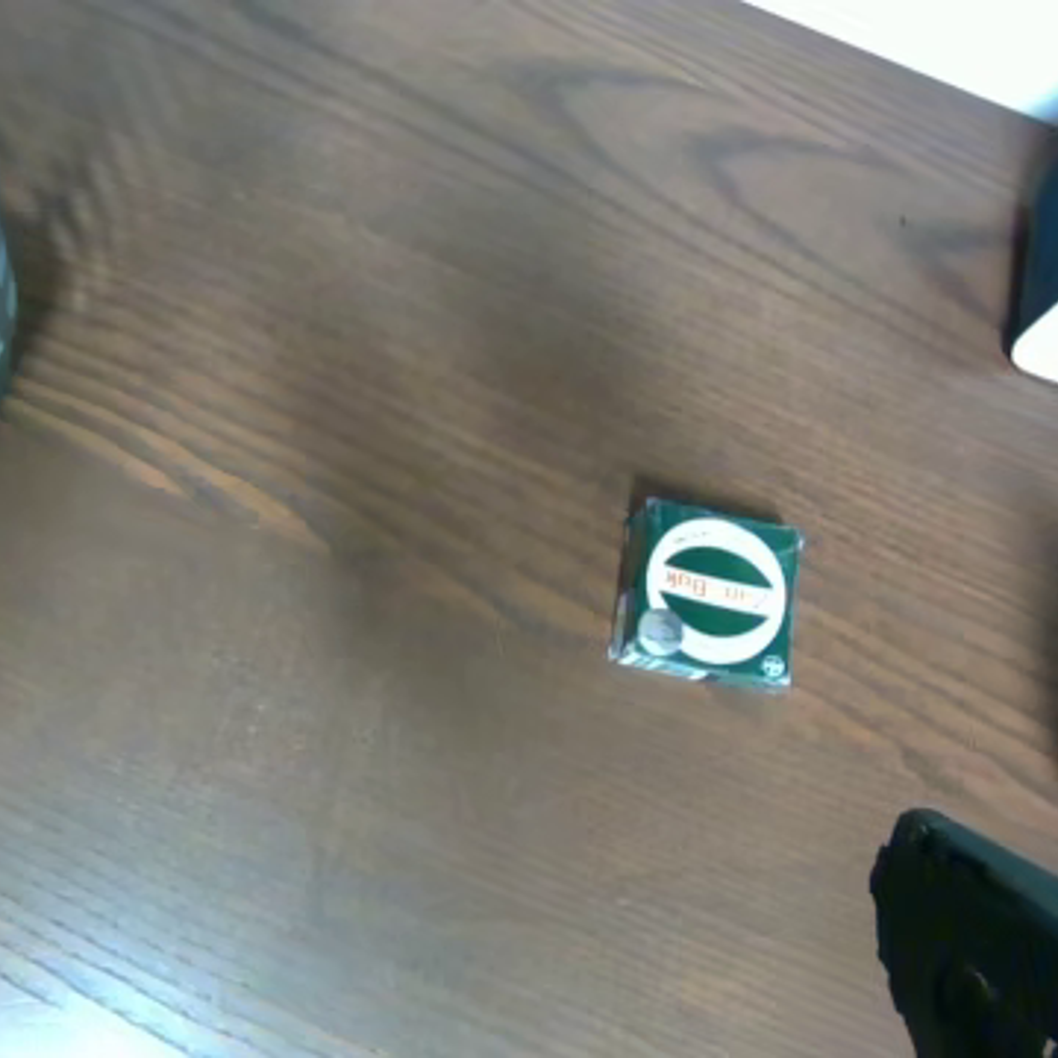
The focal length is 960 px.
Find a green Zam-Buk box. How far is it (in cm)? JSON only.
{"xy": [709, 562], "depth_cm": 36.6}
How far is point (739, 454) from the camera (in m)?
0.411
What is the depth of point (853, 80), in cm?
47.8
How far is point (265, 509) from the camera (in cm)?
38.1
